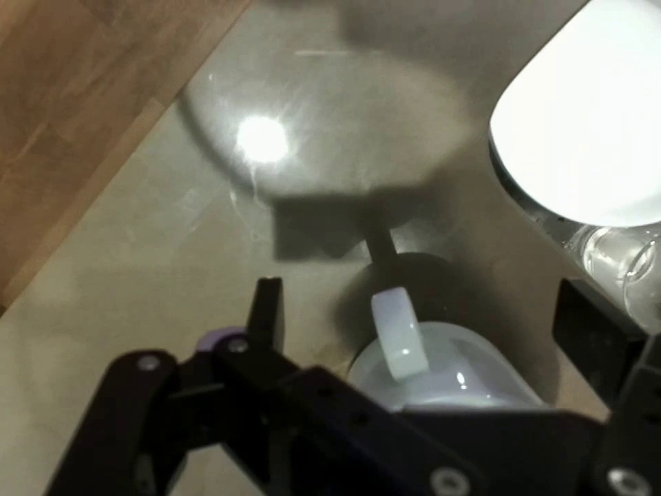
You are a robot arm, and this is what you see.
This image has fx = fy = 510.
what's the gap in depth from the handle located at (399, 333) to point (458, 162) ~1.5 inches
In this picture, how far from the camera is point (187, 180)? ~8.4 inches
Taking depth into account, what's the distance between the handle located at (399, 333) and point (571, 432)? ~3.3 inches
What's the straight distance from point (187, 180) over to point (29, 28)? ~42.9 inches
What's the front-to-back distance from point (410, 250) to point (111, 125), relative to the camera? ~35.0 inches
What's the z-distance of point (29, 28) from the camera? ~41.1 inches
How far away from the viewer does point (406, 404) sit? ~6.5 inches
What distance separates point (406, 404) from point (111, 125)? ~44.0 inches
